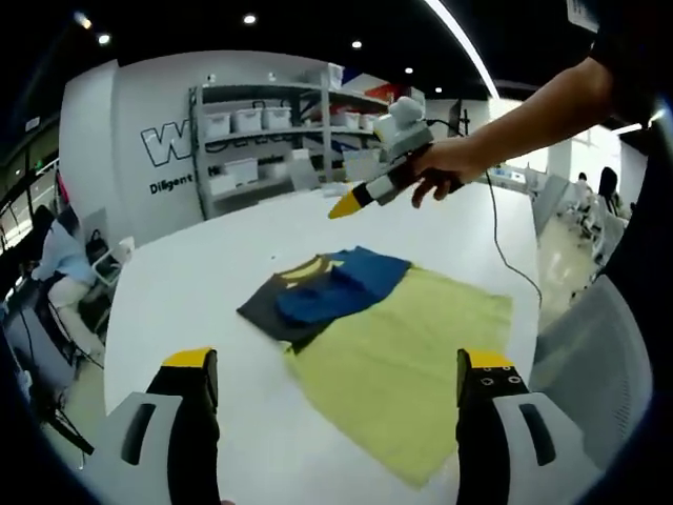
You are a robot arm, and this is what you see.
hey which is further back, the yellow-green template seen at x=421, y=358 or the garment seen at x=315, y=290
The garment is the farther one.
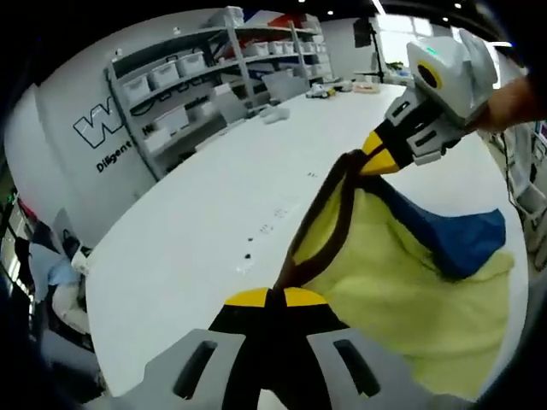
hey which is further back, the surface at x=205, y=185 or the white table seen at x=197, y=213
The surface at x=205, y=185 is the farther one.
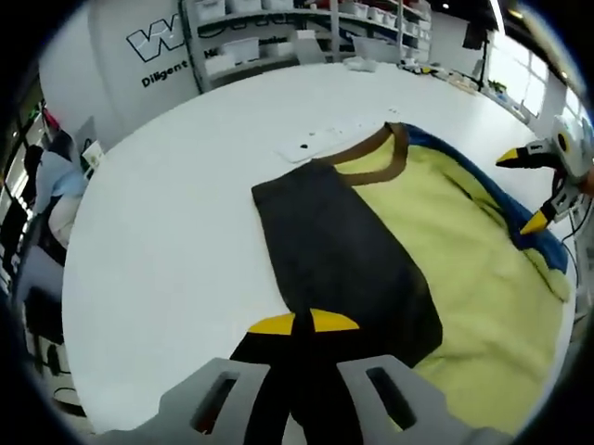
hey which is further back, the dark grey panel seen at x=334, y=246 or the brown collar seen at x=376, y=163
The brown collar is the farther one.
